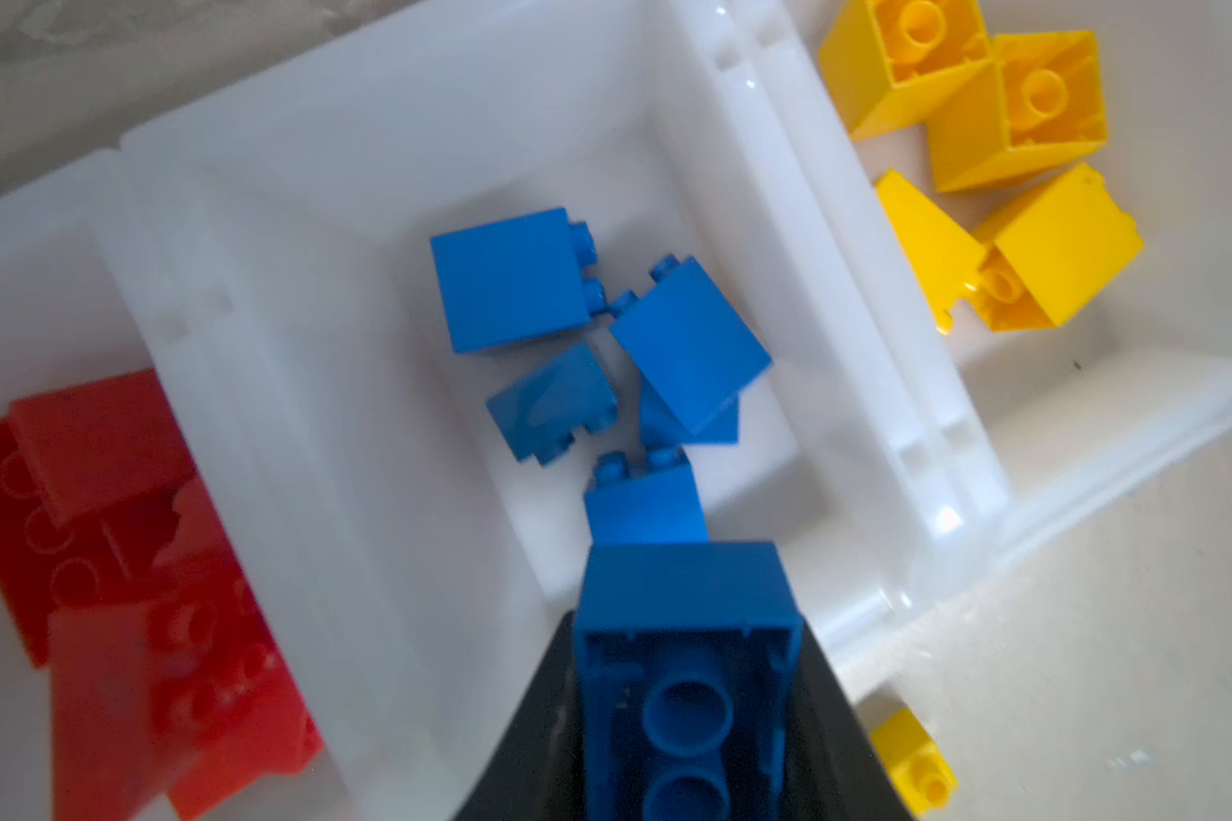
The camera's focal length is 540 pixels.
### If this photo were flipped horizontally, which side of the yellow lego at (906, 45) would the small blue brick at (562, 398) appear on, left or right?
right

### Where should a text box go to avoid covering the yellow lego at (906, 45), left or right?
left

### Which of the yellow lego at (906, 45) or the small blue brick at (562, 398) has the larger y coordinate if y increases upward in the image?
the yellow lego

